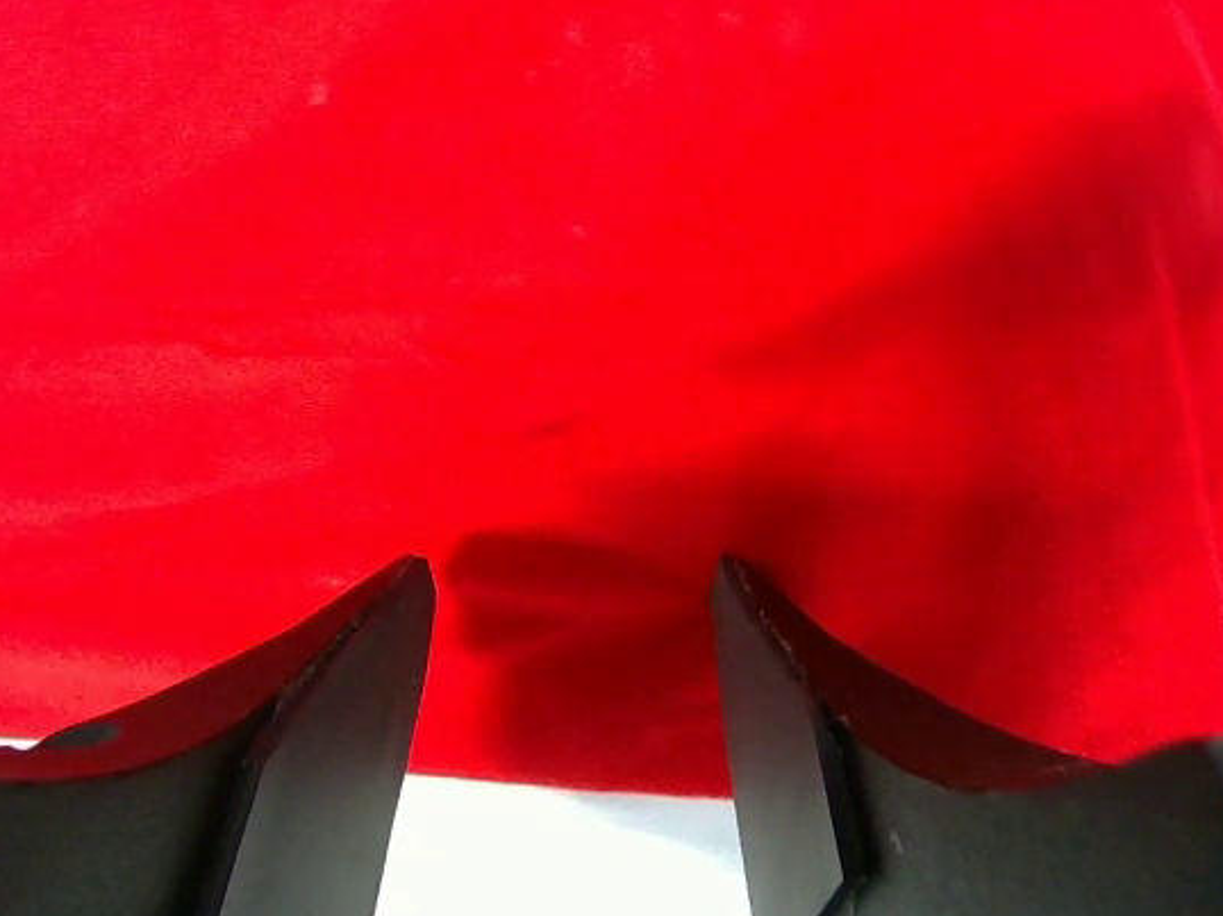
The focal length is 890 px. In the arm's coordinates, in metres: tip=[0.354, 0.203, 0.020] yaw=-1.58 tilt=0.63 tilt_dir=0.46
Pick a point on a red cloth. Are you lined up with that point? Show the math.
Red cloth: pixel (560, 262)
Where the gripper would land if it went straight down: (579, 572)
Offset right in the picture ≈ -0.003 m
Offset up in the picture ≈ 0.051 m
Picture right, in the arm's axes = (cos(yaw), sin(yaw)) = (cos(-1.58), sin(-1.58)) = (-0.009, -1.000)
Picture up, in the arm's axes = (-sin(yaw), cos(yaw)) = (1.000, -0.009)
Move = offset right * picture right + offset up * picture up = -0.003 * (-0.009, -1.000) + 0.051 * (1.000, -0.009) = (0.051, 0.003) m
Target = tip + move = (0.354, 0.203) + (0.051, 0.003) = (0.405, 0.206) m
Length of the move = sqrt(0.051^2 + 0.003^2) = 0.051 m
Lined up (within 0.02 m)? 0.051 >= 0.02, so no
